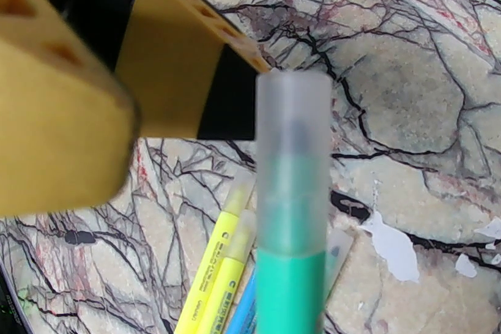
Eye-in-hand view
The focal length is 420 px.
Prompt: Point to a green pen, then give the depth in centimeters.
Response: (x=290, y=312), 7.9 cm

